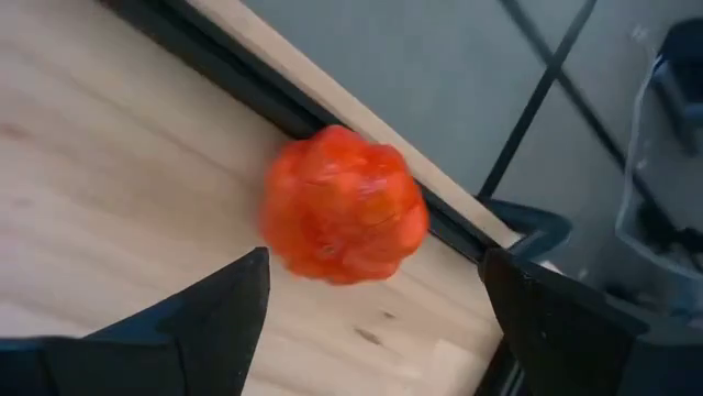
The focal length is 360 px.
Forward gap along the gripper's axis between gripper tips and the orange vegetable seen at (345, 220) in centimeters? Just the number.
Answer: 4.6
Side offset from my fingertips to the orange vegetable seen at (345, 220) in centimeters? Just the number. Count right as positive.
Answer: -1.2
